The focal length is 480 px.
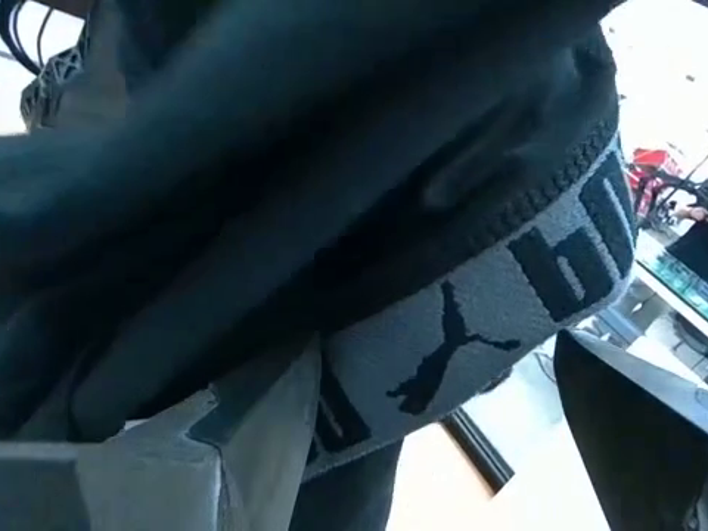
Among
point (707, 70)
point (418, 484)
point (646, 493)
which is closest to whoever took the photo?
point (646, 493)

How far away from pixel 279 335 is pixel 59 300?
0.042 metres

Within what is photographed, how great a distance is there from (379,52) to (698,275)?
374.6 centimetres

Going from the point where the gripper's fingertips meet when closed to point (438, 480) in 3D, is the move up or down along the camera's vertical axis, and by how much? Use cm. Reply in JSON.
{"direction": "down", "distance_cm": 23.8}

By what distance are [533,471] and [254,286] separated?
24.15 inches

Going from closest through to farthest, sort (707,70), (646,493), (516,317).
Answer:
(646,493) → (516,317) → (707,70)

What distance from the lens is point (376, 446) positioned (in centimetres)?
10.3

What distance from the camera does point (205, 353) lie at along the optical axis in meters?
0.093

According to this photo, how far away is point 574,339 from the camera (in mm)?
93

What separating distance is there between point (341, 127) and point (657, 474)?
7.3cm

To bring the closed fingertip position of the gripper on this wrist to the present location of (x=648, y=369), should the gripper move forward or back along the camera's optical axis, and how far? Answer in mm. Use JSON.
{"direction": "back", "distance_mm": 30}

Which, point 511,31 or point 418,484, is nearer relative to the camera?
point 511,31

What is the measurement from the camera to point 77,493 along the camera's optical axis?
0.126 ft

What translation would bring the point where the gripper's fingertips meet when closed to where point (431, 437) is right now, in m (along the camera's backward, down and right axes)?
(-0.504, 0.204, 0.082)

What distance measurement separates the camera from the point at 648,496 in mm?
69

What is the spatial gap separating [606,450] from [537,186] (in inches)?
1.90

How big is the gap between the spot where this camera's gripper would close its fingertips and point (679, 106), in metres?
4.428

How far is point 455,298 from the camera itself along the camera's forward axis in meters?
0.091

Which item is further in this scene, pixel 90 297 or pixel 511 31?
pixel 90 297

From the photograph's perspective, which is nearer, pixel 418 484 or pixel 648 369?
pixel 648 369

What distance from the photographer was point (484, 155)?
0.086m

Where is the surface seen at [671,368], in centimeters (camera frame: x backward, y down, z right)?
(-47.9, 10.9, 33.8)

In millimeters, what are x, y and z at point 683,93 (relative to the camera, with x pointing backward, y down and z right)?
(-3498, -1341, 2567)

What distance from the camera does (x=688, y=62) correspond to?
3.478 meters

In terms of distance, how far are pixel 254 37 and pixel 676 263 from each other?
3.764 metres

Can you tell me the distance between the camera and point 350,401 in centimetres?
10.2

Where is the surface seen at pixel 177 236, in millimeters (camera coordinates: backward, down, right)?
(-91, -5, -32)
